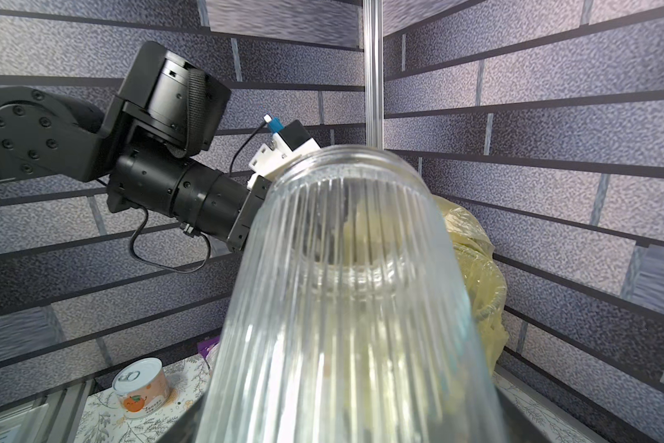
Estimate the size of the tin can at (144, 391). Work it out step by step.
Real size ~ 9.2 cm
Edges: (132, 363), (153, 411)
Size in the image = sqrt((153 - 132)**2 + (411 - 363)**2) = 52 px
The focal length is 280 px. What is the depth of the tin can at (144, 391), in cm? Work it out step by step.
Distance from the camera = focal length * real size / size in the image = 280 * 9.2 / 52 = 49.5 cm
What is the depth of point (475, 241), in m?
0.42
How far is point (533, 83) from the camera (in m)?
0.45
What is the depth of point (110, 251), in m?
0.54
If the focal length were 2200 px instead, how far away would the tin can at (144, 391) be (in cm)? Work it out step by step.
Distance from the camera = focal length * real size / size in the image = 2200 * 9.2 / 52 = 389.2 cm
